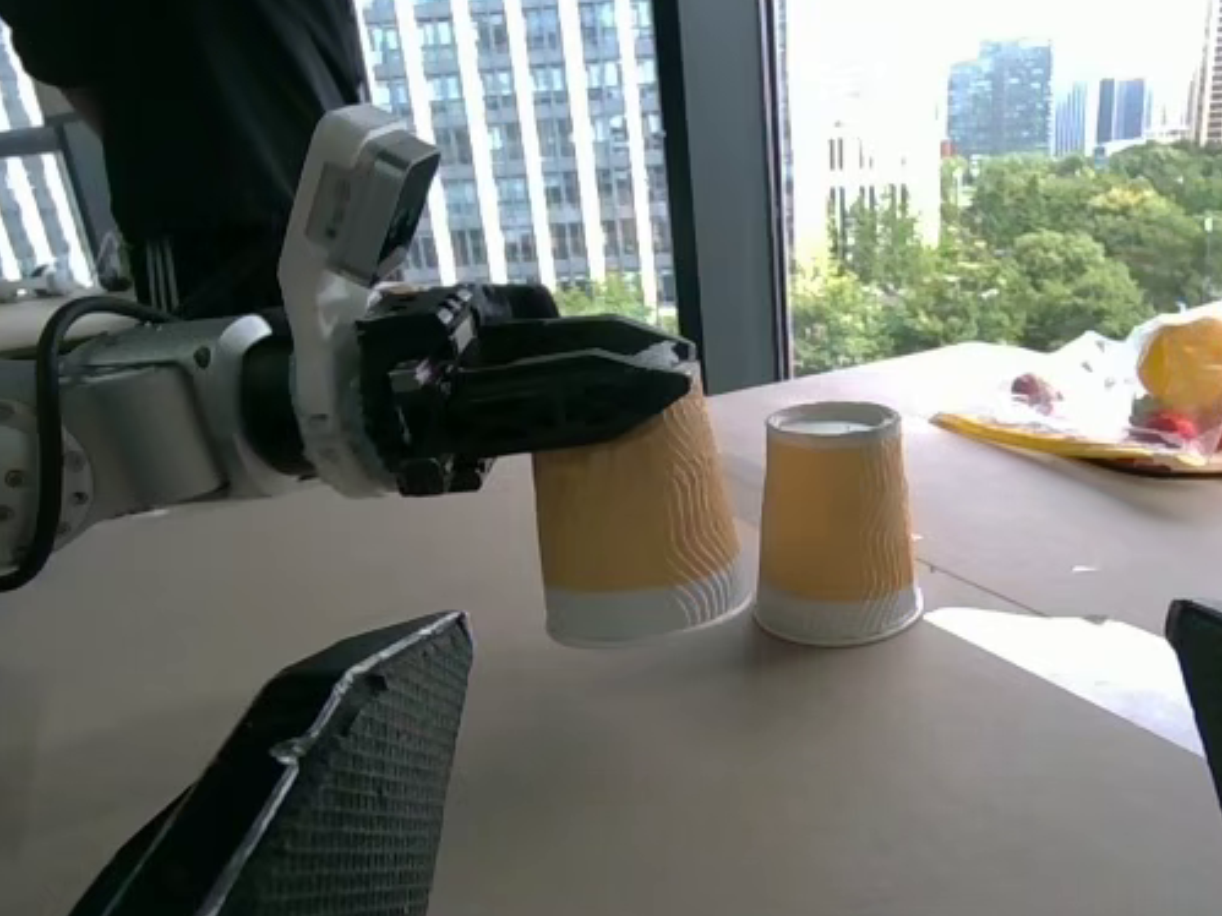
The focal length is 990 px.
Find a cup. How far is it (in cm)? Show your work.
Location: (836, 562)
Opposite edges: (762, 524), (909, 524)
Span in pixels = 909 − 762 = 147 px
True span ≈ 6.0 cm
Distance = focal length × true span ÷ span in pixels = 990 × 6.0 ÷ 147 = 40.4 cm
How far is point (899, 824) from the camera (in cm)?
29.5
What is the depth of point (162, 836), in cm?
6.2
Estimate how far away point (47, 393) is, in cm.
27.8
